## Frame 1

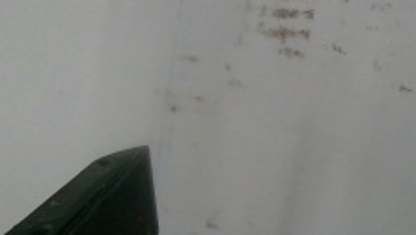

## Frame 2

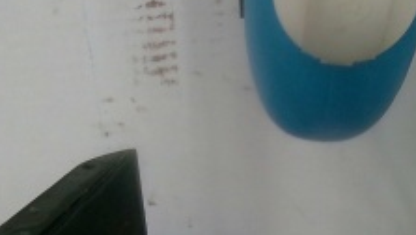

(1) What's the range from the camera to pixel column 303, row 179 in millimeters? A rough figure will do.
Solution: Roughly 361 mm.
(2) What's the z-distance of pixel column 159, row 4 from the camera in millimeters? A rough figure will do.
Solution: Roughly 361 mm.
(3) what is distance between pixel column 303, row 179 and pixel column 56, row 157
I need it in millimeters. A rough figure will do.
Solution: Roughly 232 mm.
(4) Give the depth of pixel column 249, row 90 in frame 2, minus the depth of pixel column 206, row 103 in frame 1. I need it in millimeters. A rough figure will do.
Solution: 107 mm.
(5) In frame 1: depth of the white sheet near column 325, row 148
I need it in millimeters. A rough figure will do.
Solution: Roughly 233 mm.
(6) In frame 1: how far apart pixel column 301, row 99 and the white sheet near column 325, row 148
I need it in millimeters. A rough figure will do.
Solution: Roughly 32 mm.
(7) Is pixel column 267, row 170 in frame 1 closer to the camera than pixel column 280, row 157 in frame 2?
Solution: Yep.
